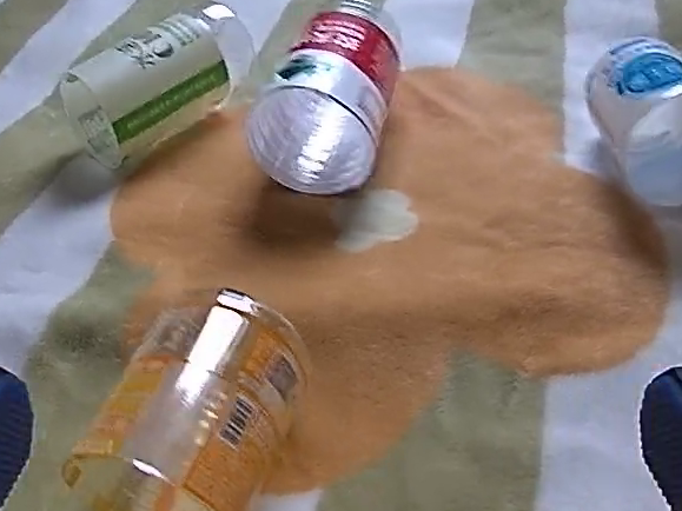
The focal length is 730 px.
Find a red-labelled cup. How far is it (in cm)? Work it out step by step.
Pixel: (332, 114)
Edge pixels: (266, 81), (389, 111)
Size in the image = √((389 − 266)² + (111 − 81)²) = 127 px
Physical size ≈ 6.3 cm
Depth = focal length × physical size / size in the image = 730 × 6.3 / 127 = 36.2 cm
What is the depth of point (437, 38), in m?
0.49
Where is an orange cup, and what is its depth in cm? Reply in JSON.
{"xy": [191, 426], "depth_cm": 20.0}
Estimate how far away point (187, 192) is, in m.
0.37
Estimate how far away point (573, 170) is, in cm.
35.0
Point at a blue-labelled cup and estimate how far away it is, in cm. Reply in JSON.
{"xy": [662, 126], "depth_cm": 29.7}
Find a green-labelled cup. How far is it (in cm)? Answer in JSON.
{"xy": [156, 97], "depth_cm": 39.0}
